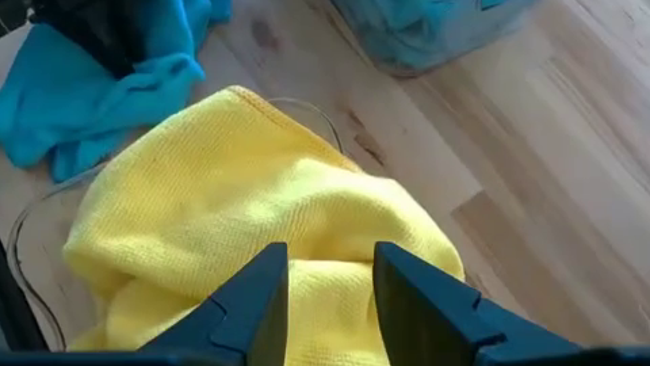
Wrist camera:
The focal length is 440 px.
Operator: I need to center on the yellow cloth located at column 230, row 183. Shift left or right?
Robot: Left
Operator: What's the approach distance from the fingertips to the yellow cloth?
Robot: 3.7 inches
